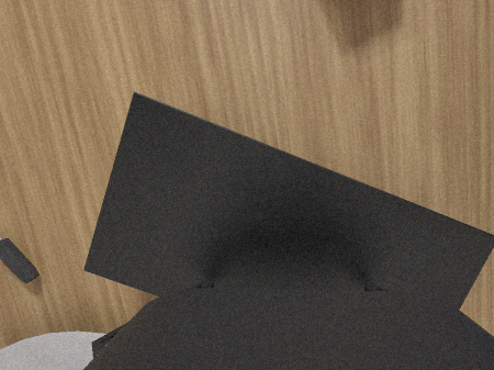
What lateral offset do the fingertips have to make up to be aligned with the plug? I need it in millimetres. No need to be exact. Just the number. Use signs: + is left.

205

The box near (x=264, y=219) sideways from the fingers: how far? I need it in millimetres. No need to be exact. Just the number. Use signs: + is left.

14

Before approaching point (x=71, y=105), how far must I move horizontally and vertically to be lined up? I need it in millimetres. No need to be exact. Just the number. Use signs: + is left and down.

(153, -110)

From the camera, how far is the box? I need it in millimetres. No need to be exact. Just the number.

152

